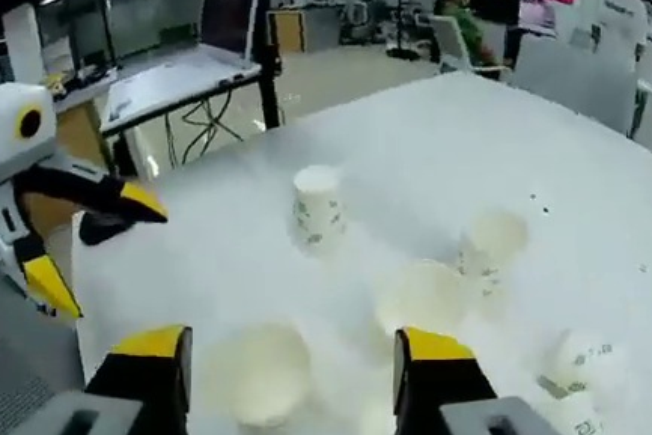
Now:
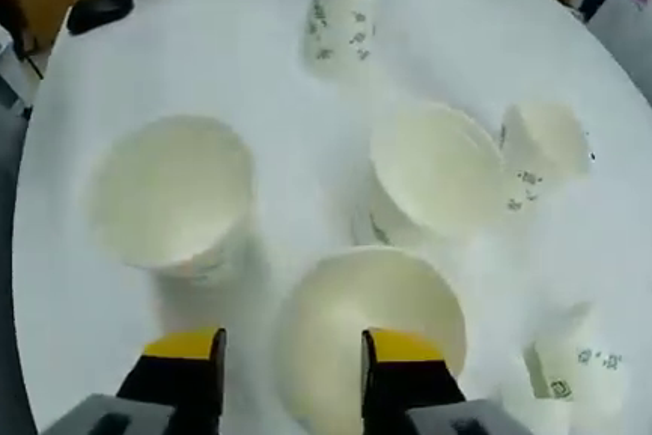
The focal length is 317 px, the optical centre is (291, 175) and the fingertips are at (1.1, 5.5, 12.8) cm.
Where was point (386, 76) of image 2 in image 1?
[368, 236]
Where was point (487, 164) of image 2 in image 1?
[453, 285]
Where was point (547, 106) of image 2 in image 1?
[488, 213]
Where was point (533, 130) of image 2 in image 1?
[479, 243]
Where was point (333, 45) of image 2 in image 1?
[319, 230]
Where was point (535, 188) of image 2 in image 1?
[497, 275]
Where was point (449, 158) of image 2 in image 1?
[428, 293]
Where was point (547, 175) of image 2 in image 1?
[499, 266]
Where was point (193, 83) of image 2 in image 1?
[218, 285]
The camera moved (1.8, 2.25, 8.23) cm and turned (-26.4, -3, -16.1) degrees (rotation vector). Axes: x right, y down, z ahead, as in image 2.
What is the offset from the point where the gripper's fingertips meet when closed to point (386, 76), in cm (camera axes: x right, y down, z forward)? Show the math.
Match in image 1: (368, 236)
Lens distortion: too large to triangulate
Depth by eye ~ 28.7 cm
Right of the camera ~ 9.2 cm
Down from the camera ~ -9.7 cm
From the fingertips = (right, down, depth) - fingertips = (9.2, -9.7, 28.7) - (1.1, 5.5, 12.8) = (8.1, -15.2, 15.9) cm
If I closed now, would that point be between the fingertips? no
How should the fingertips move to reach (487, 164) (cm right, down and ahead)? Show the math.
Match in image 1: (453, 285)
Lens distortion: too large to triangulate
Depth by eye ~ 13.5 cm
Right of the camera ~ 9.7 cm
Down from the camera ~ -0.5 cm
From the fingertips = (right, down, depth) - fingertips = (9.7, -0.5, 13.5) - (1.1, 5.5, 12.8) = (8.6, -6.0, 0.7) cm
If I closed now, would that point be between the fingertips? no
